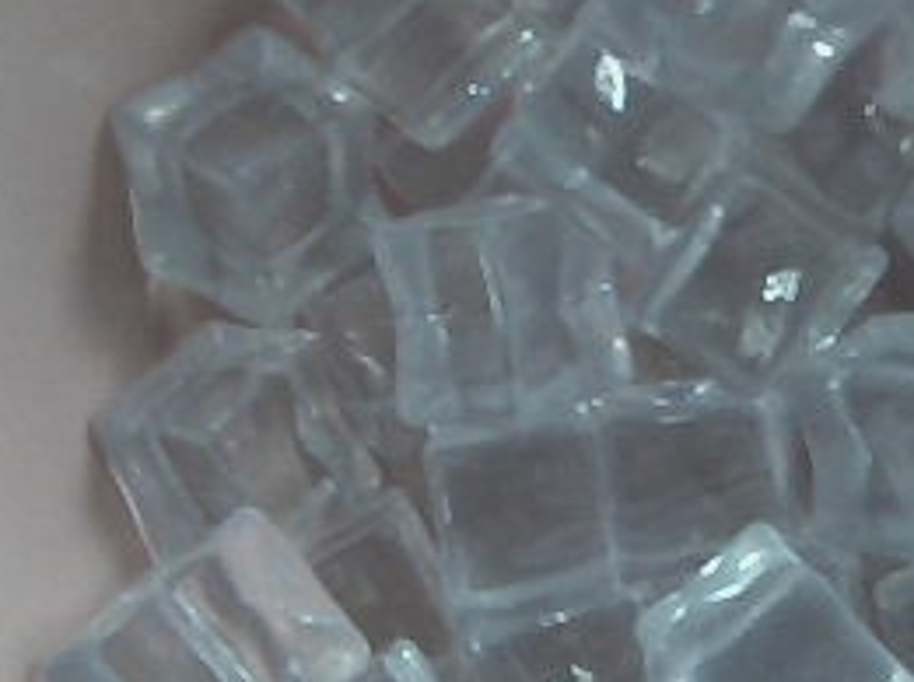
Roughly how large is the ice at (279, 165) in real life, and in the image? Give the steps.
True size ≈ 3.0 cm
Endpoints: (138, 251), (366, 113)
Apparent size = √((366 − 138)² + (251 − 113)²) = 267 px
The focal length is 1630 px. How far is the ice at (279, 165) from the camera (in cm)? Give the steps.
Distance from the camera = focal length × true size / apparent size = 1630 × 3.0 / 267 = 18.3 cm
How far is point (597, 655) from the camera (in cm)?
18.3
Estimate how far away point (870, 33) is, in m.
0.171
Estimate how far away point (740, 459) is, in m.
0.183
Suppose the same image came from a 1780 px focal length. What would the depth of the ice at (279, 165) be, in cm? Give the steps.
Distance from the camera = focal length × true size / apparent size = 1780 × 3.0 / 267 = 20.0 cm
